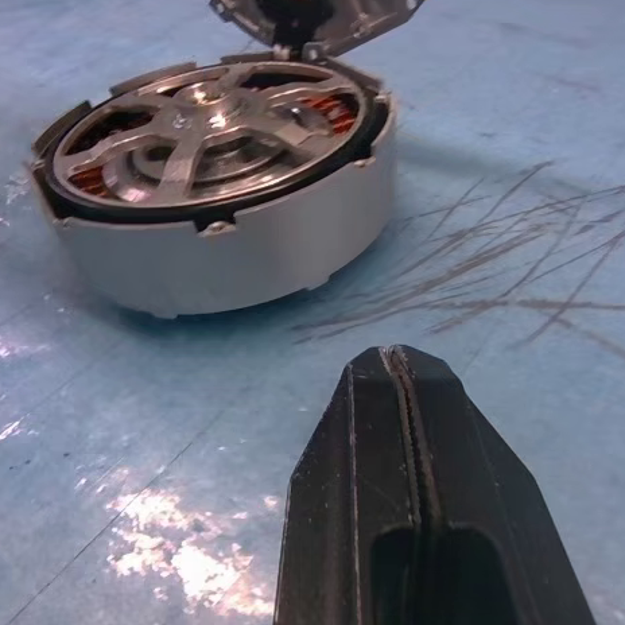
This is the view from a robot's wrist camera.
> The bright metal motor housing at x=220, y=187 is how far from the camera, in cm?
11.7cm
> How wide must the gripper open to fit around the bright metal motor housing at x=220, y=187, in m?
0.079m
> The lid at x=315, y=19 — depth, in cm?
15.9cm
